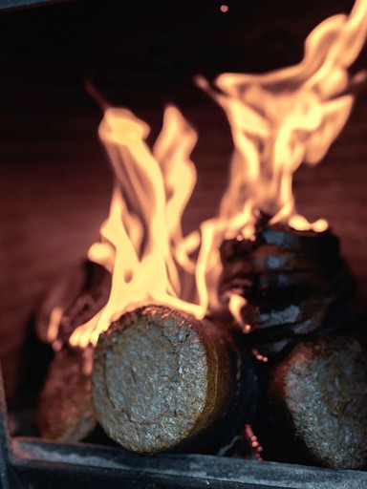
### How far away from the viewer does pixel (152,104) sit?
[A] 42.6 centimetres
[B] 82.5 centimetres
B

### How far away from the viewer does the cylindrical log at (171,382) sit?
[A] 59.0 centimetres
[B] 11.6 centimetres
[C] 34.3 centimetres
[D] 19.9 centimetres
A

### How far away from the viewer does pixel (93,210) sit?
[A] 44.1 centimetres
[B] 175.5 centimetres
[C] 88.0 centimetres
C

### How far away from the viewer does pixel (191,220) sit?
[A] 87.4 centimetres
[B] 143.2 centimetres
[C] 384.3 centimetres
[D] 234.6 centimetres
A

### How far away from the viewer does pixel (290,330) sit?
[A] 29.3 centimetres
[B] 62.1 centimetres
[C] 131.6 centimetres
B

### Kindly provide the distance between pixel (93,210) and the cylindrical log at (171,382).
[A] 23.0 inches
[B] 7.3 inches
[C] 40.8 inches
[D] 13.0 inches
D

